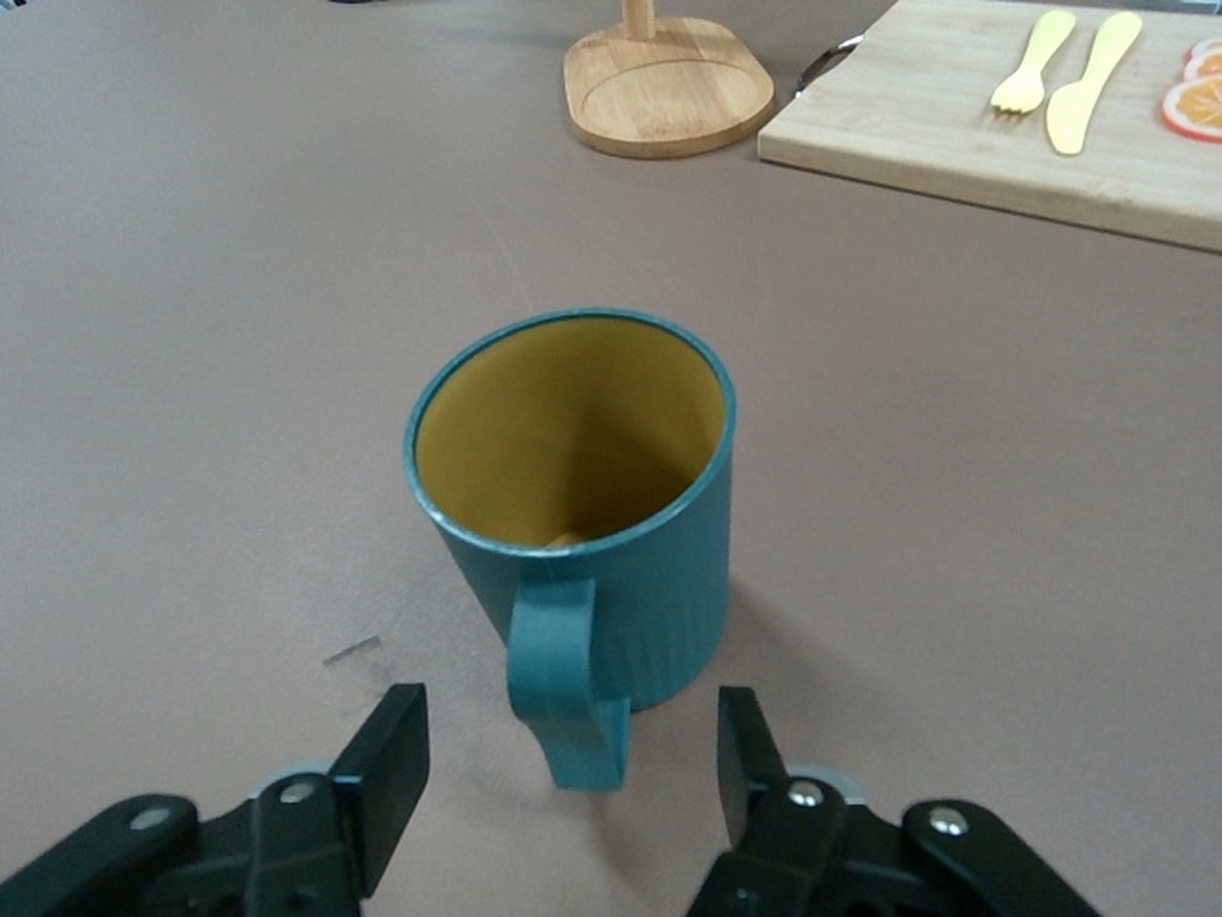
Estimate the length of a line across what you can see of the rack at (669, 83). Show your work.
Actual span ≈ 14.9 cm
Opposite edges: (564, 80), (772, 80)
Span in the image = 772 - 564 = 208 px
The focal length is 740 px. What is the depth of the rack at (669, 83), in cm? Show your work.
Distance = focal length · actual span / span in the image = 740 · 14.9 / 208 = 53.0 cm
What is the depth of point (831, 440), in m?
0.29
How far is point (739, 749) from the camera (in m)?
0.13
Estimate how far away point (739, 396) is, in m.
0.32
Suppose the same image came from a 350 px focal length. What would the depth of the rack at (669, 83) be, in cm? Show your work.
Distance = focal length · actual span / span in the image = 350 · 14.9 / 208 = 25.1 cm
